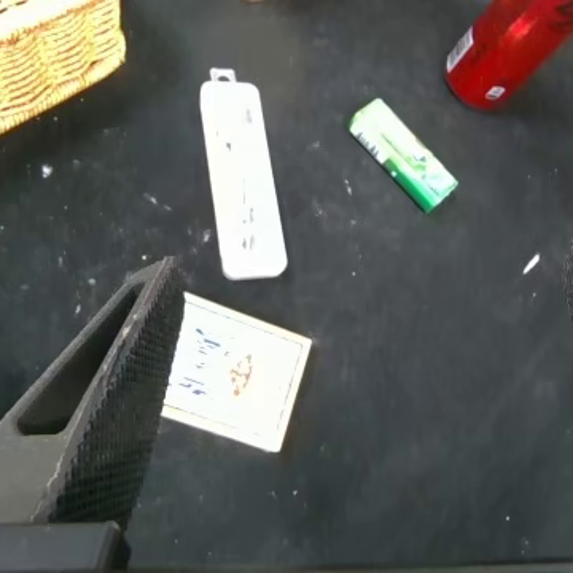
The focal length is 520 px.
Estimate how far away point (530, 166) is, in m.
0.407
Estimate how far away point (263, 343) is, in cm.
27.2
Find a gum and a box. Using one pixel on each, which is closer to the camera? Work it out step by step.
Gum: at (406, 155), depth: about 34.5 cm
Box: at (236, 370), depth: about 26.2 cm
Compare the depths: 26.2 < 34.5
Closer to the camera: box
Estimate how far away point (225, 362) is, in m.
0.262
